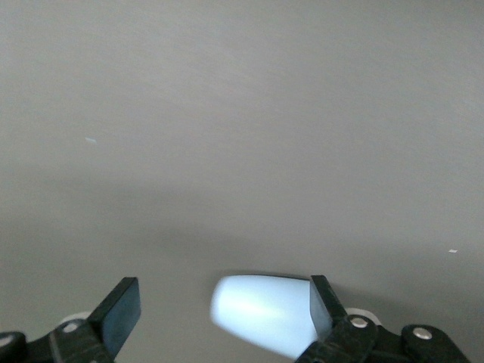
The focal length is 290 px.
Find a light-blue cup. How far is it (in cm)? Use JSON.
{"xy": [264, 314], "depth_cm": 29.0}
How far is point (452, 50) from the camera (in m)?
0.283
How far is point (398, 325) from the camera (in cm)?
32.6
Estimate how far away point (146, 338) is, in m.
0.407
